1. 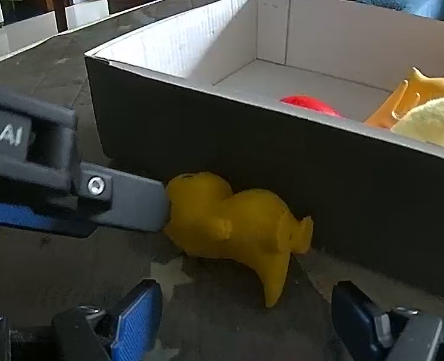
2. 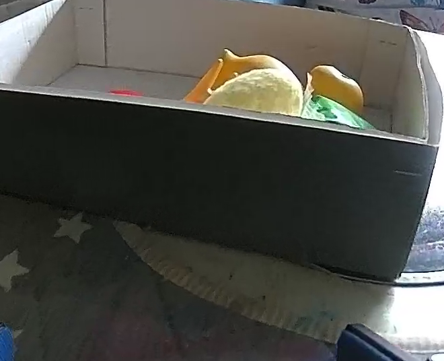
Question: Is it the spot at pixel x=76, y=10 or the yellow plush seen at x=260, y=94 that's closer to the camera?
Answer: the yellow plush seen at x=260, y=94

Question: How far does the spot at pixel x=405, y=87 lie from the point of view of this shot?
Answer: 306 mm

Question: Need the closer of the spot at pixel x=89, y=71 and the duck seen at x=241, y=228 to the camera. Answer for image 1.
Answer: the duck seen at x=241, y=228

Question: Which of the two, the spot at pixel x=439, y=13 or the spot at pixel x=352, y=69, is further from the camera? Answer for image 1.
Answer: the spot at pixel x=439, y=13

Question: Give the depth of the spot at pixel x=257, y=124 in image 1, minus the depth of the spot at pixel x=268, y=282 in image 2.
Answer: -33 mm

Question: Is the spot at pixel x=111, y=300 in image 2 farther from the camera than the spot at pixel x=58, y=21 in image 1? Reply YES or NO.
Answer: NO

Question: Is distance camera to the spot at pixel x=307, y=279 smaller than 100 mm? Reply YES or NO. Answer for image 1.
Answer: NO

